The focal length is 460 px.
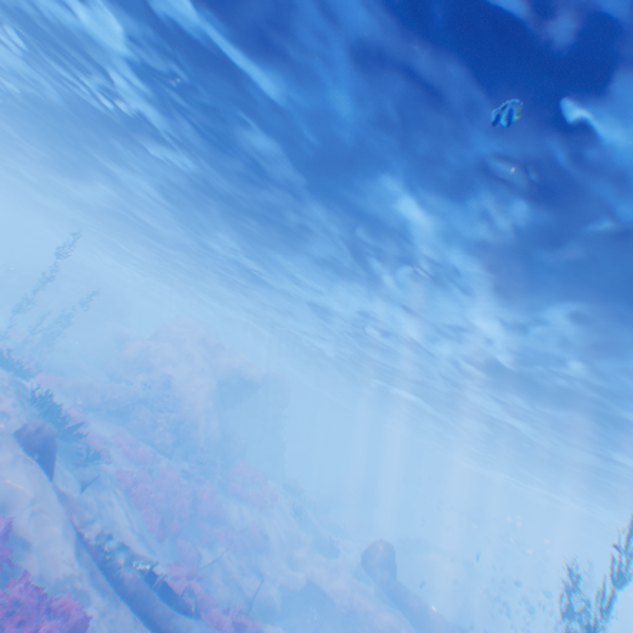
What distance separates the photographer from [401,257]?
15.5 metres

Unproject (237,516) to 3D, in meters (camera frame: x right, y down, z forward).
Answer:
(-4.36, 10.77, 26.57)

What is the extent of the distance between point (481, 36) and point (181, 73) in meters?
8.37

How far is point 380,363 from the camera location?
106 feet

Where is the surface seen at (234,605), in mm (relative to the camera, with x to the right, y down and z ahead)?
(-2832, 9788, 16989)

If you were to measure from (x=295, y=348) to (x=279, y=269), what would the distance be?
22250mm

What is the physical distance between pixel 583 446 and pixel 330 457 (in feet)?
165

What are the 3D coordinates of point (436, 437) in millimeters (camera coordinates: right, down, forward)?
(13312, 13135, 52691)

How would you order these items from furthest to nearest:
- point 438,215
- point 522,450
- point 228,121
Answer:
point 522,450, point 228,121, point 438,215

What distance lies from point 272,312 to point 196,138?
21107mm

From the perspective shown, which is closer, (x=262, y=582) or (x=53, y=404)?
(x=53, y=404)

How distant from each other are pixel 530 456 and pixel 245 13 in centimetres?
3594

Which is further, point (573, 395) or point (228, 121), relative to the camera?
point (573, 395)

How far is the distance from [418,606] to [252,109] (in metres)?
24.5

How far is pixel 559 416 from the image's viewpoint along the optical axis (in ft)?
75.4

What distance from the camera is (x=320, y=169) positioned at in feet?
42.3

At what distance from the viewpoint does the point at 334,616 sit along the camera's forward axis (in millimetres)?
25986

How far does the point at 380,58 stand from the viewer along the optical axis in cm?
817

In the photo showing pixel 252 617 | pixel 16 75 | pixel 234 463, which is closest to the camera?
pixel 252 617

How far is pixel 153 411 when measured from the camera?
2660 centimetres

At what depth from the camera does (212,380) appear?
32.3 m

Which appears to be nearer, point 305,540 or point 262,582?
point 262,582

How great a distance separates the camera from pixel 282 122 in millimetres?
11633
